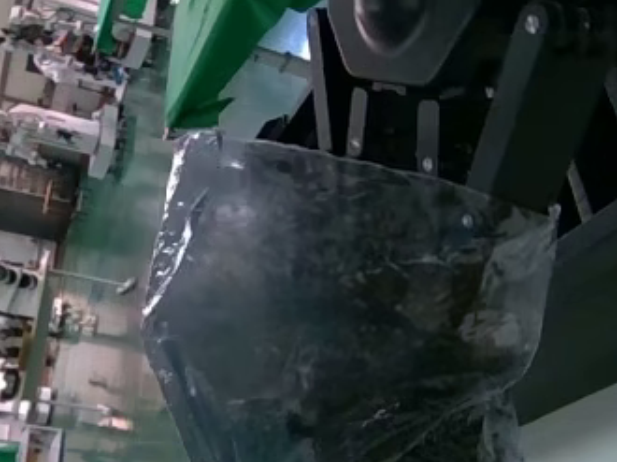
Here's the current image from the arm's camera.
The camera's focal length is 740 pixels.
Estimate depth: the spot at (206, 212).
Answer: 20.2 cm.
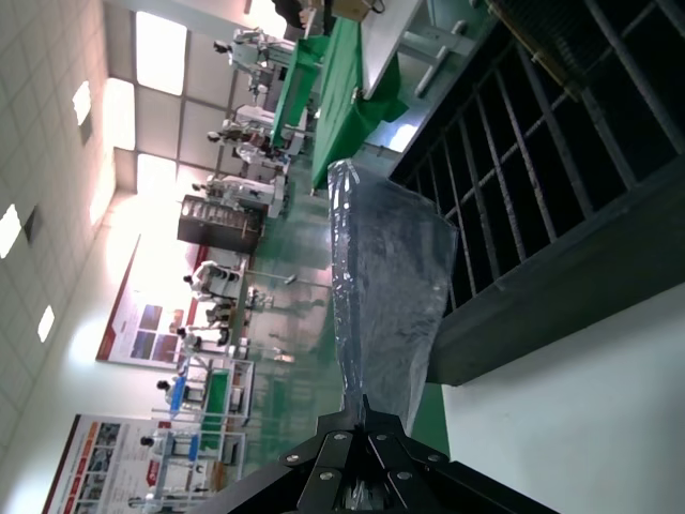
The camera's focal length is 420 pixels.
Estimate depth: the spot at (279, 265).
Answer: 650.4 cm.
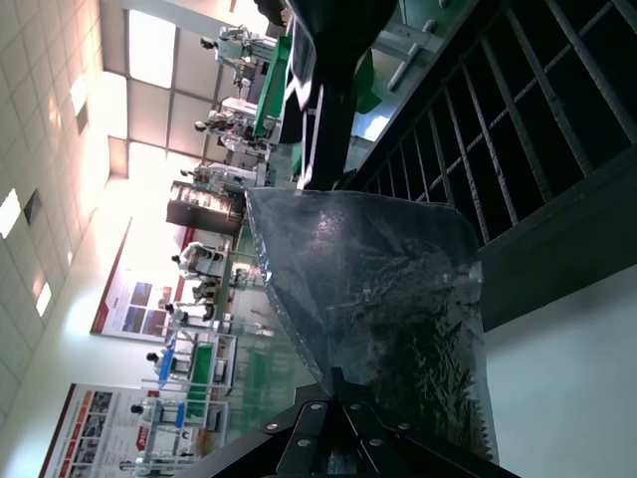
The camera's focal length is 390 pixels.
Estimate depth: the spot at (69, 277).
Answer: 751.4 cm.
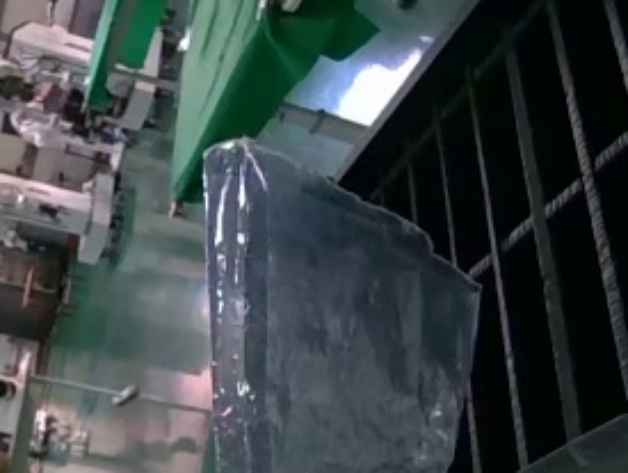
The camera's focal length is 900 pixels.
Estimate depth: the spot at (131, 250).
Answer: 635.8 cm.
